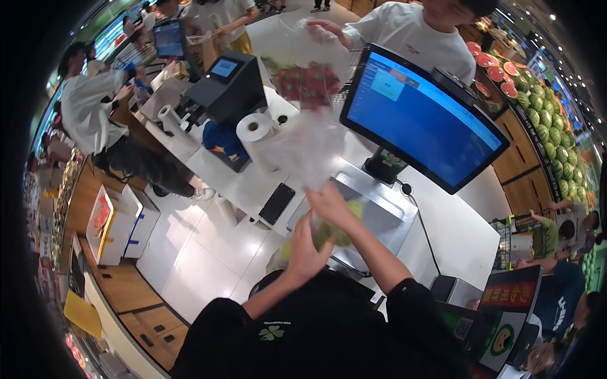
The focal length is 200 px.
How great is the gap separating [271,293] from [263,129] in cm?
45.8

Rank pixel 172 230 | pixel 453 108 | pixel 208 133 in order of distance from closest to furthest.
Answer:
pixel 453 108 < pixel 208 133 < pixel 172 230

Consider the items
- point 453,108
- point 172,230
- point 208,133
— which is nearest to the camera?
point 453,108

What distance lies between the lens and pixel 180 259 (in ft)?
3.700

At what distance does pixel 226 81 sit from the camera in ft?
1.522

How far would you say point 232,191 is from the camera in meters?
0.757

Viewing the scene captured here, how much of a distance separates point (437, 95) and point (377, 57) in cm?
14.0

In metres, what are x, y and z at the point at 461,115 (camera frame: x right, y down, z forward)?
(0.278, -0.154, 0.280)

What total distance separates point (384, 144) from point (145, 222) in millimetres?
1590

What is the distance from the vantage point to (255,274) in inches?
49.09

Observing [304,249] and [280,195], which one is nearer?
[304,249]

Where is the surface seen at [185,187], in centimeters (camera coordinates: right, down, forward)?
(-99.5, -5.6, 121.1)

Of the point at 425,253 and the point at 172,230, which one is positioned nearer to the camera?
the point at 425,253

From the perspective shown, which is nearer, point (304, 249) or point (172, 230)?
point (304, 249)

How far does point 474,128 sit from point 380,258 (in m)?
0.325

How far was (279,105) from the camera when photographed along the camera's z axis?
0.732 metres

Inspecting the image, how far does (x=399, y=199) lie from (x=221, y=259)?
1281mm

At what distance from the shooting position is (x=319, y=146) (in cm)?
36.6

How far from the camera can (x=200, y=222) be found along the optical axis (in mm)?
1295

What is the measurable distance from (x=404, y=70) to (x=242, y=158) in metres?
0.657

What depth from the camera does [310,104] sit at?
1.798 feet

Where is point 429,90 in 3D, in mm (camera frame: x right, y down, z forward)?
(212, -201, 290)

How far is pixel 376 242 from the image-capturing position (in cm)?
35.9
